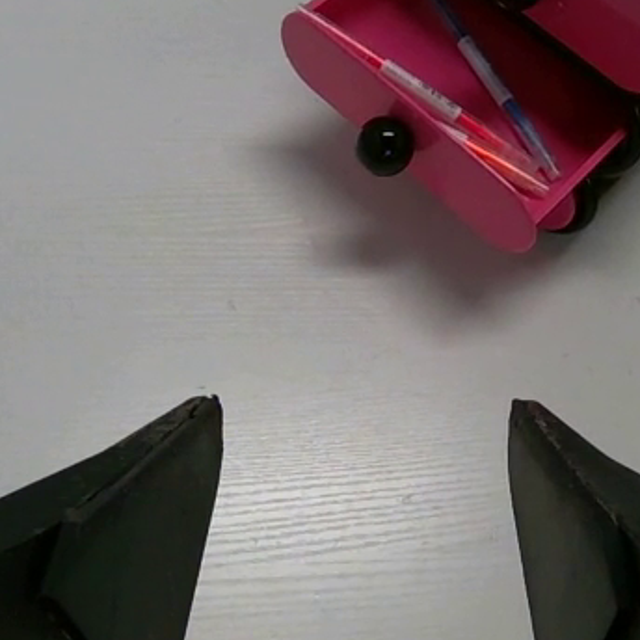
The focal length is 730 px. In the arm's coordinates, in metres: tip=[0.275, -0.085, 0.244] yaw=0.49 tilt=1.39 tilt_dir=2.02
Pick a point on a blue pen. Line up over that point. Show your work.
Blue pen: pixel (469, 51)
Spot straight below the gripper: (269, 595)
Error right in the picture ≈ 0.083 m
Error up in the picture ≈ 0.287 m
Picture right, in the arm's axes = (cos(yaw), sin(yaw)) = (cos(0.49), sin(0.49)) = (0.882, 0.471)
Picture up, in the arm's axes = (-sin(yaw), cos(yaw)) = (-0.471, 0.882)
Move = error right × picture right + error up × picture up = 0.083 × (0.882, 0.471) + 0.287 × (-0.471, 0.882) = (-0.062, 0.292) m
Goal = tip + move = (0.275, -0.085) + (-0.062, 0.292) = (0.213, 0.207) m
Distance to move = √((-0.062)² + 0.292²) = 0.299 m
Lined up before moving (within 0.02 m)? 0.299 ≥ 0.02, so no
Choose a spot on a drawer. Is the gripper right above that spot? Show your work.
Drawer: pixel (378, 8)
Spot straight below the gripper: (269, 595)
Error right in the picture ≈ 0.029 m
Error up in the picture ≈ 0.311 m
Picture right, in the arm's axes = (cos(yaw), sin(yaw)) = (cos(0.49), sin(0.49)) = (0.882, 0.471)
Picture up, in the arm's axes = (-sin(yaw), cos(yaw)) = (-0.471, 0.882)
Move = error right × picture right + error up × picture up = 0.029 × (0.882, 0.471) + 0.311 × (-0.471, 0.882) = (-0.121, 0.288) m
Goal = tip + move = (0.275, -0.085) + (-0.121, 0.288) = (0.154, 0.203) m
Distance to move = √((-0.121)² + 0.288²) = 0.312 m
Lined up (within 0.02 m)? 0.312 ≥ 0.02, so no
